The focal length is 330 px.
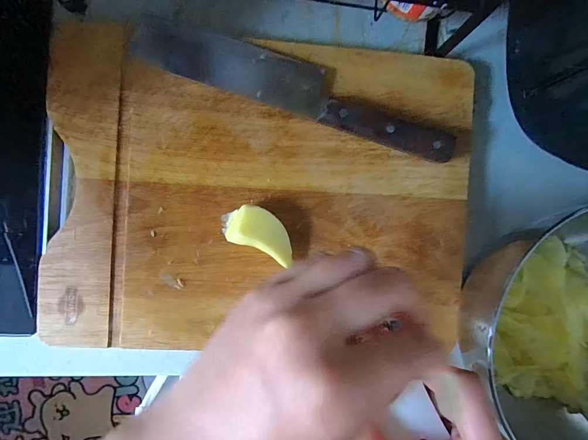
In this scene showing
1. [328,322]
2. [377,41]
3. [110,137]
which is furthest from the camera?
[377,41]

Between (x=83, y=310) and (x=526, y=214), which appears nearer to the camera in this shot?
(x=83, y=310)

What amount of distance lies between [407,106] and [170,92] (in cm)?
21.3

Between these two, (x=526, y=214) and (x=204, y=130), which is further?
(x=526, y=214)

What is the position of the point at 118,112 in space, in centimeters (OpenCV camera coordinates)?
(-15.4, -9.4, 28.6)

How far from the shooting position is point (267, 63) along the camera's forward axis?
0.29m

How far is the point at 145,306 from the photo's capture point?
28.9cm

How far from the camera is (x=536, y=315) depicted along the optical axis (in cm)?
29.7

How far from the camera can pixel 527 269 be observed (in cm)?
30.3

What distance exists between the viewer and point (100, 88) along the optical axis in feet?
0.92

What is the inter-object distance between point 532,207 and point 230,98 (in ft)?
1.03

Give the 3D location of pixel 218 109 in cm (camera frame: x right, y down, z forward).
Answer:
(-6.7, -9.8, 28.9)

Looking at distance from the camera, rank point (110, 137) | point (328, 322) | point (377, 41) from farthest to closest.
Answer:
point (377, 41)
point (110, 137)
point (328, 322)

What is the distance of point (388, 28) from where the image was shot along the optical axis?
1.069 feet

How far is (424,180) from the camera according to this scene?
1.006 ft

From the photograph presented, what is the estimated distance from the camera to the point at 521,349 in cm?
30.3

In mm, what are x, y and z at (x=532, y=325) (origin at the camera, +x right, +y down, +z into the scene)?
(214, 95, 294)

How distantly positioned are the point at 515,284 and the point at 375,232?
140mm

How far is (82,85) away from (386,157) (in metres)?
0.27

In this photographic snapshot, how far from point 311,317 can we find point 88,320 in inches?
9.89

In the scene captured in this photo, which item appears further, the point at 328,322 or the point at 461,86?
the point at 461,86

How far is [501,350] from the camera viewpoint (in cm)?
31.1

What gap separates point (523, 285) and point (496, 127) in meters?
0.16
